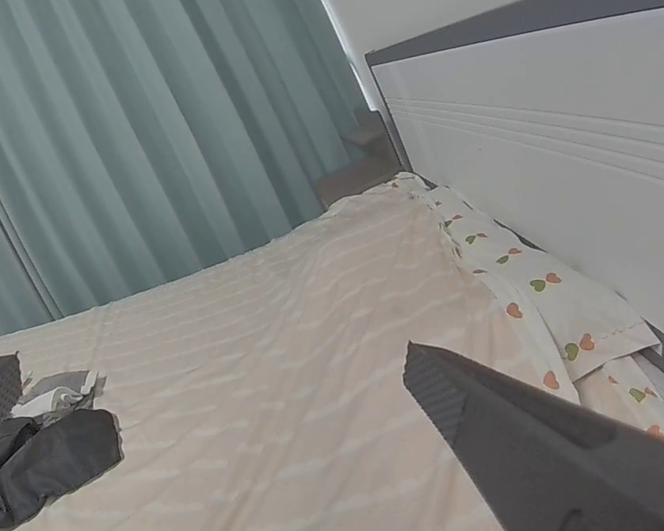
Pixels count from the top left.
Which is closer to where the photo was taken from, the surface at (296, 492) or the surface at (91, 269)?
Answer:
surface at (296, 492)
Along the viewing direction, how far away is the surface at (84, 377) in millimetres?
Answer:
936
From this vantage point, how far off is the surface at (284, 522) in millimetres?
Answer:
508
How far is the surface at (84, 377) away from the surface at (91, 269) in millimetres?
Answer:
916
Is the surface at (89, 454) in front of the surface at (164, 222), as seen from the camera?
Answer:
Yes
